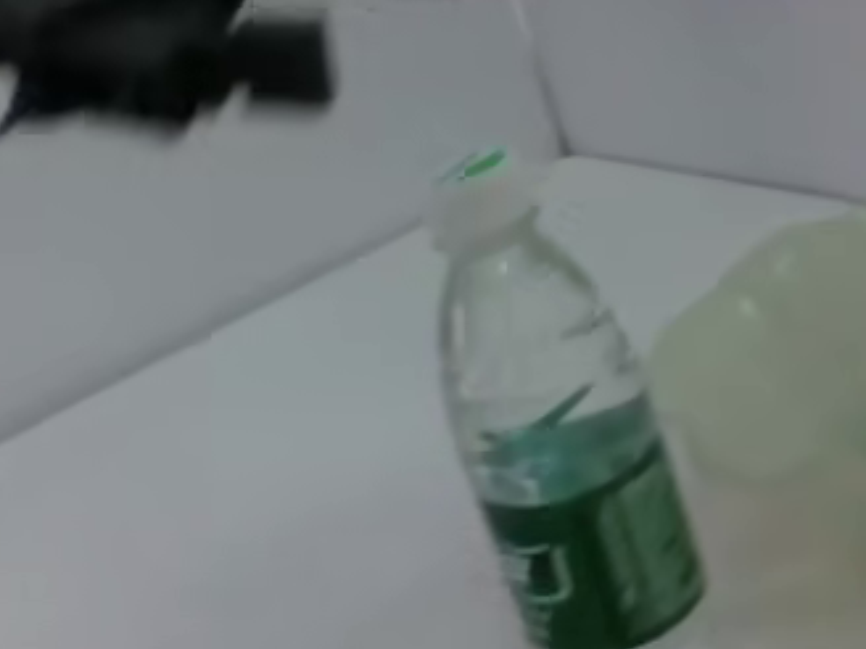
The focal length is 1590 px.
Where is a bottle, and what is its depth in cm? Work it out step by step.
Pixel: (553, 423)
Edges: (467, 469), (651, 410)
Size in the image = √((651 - 467)² + (469 - 410)²) = 193 px
Actual size ≈ 5.8 cm
Depth = focal length · actual size / size in the image = 1590 · 5.8 / 193 = 47.8 cm
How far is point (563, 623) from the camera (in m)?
0.483
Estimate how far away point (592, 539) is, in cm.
47.2
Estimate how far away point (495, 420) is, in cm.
47.4
